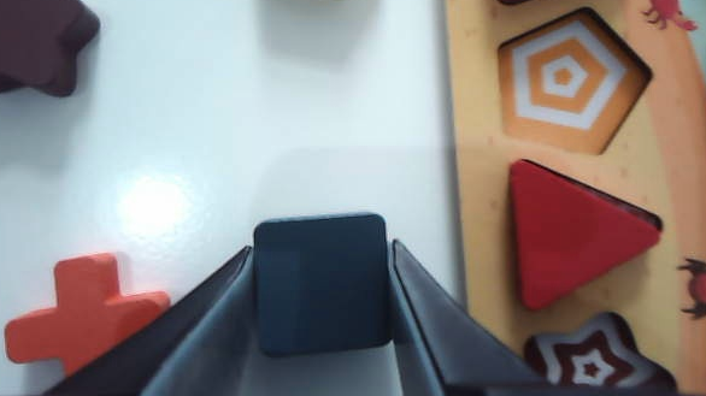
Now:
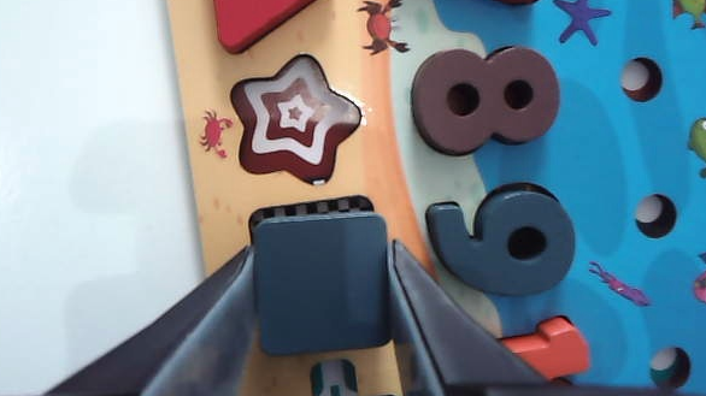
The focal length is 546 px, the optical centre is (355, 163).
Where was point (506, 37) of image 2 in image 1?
out of view
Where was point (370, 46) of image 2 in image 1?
[694, 313]
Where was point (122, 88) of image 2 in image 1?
hidden
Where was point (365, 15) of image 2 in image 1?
[689, 277]
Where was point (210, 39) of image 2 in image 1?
[508, 291]
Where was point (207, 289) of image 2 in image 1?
on the gripper
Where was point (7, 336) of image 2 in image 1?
out of view
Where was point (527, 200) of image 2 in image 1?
out of view
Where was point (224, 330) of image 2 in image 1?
on the gripper
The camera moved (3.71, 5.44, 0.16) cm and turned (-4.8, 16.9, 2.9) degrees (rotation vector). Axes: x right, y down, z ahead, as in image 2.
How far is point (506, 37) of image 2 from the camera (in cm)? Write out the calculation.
Match in image 1: out of view, so can't triangulate
Estimated depth: about 15.6 cm
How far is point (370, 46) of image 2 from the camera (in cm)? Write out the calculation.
Match in image 1: (694, 313)
Lens distortion: small
With the camera's turn undone = (694, 313) rotated by (4.8, -16.9, -2.9) degrees = (502, 238)
Disparity in y = 238 - 46 = 192 px
Pixels from centre = 238 - 163 = 75 px
Depth = (focal length * move down - pixels from centre * move ahead) / disparity = (546 * 5.44 - 75 * 0.16) / 192 = (2970.24 - 12) / 192 = 2958.24 / 192 = 15.4 cm
